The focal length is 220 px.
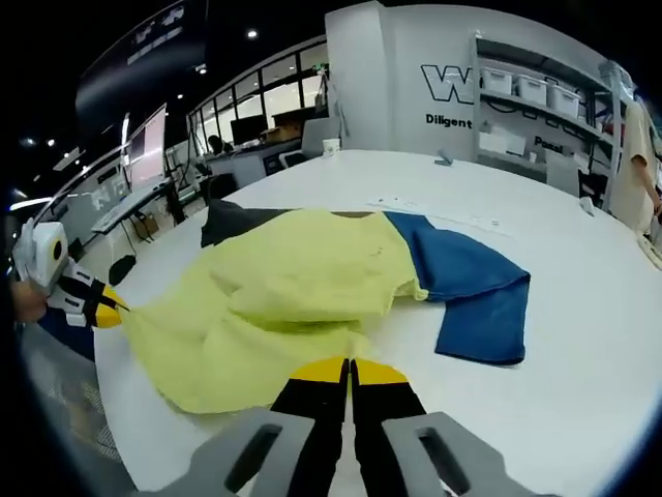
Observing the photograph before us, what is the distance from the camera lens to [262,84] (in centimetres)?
312.8

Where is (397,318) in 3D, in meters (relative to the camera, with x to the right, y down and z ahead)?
(0.055, 0.058, 0.204)

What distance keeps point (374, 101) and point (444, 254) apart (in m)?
2.460

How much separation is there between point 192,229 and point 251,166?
6.140 ft

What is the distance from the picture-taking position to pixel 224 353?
0.163 meters

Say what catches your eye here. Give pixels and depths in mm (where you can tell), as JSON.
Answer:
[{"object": "thin white strip", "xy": [434, 212], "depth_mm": 377}, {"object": "cup", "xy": [331, 147], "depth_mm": 826}, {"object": "blue cloth", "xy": [471, 290], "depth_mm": 205}, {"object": "person", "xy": [631, 155]}, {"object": "black cloth", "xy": [234, 220], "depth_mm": 377}]

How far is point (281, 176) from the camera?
70.5 cm

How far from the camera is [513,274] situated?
0.692 feet

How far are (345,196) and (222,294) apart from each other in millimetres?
333

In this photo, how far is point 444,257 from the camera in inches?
9.76

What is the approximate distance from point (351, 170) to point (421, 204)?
334 millimetres

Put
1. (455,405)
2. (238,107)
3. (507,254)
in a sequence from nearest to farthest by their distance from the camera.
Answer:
(455,405)
(507,254)
(238,107)

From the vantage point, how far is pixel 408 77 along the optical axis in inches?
70.33

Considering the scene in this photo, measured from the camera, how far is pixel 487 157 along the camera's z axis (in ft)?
4.791

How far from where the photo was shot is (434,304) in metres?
0.211

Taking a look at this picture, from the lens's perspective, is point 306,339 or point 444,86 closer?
point 306,339

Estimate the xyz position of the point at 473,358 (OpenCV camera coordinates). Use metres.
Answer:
(0.115, 0.088, 0.152)

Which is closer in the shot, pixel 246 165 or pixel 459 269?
pixel 459 269
